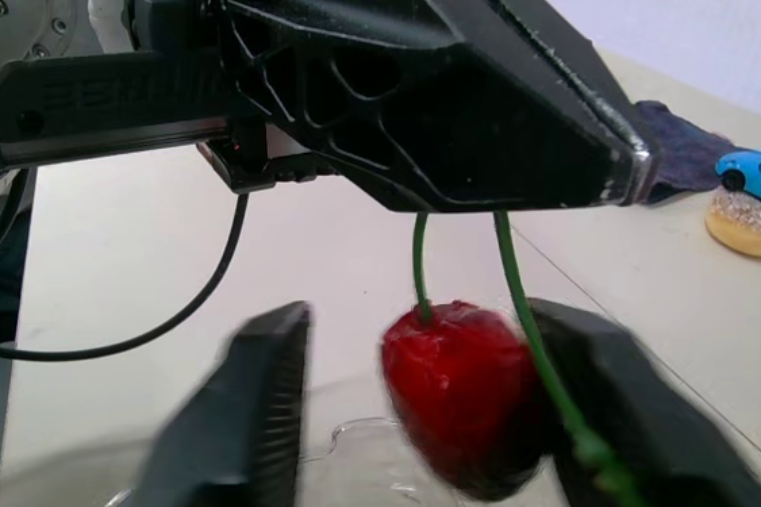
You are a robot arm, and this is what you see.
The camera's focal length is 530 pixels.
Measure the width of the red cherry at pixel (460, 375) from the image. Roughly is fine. 2 centimetres.
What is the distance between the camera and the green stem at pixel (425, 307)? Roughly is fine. 8 centimetres.
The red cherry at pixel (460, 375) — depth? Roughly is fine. 7 centimetres.
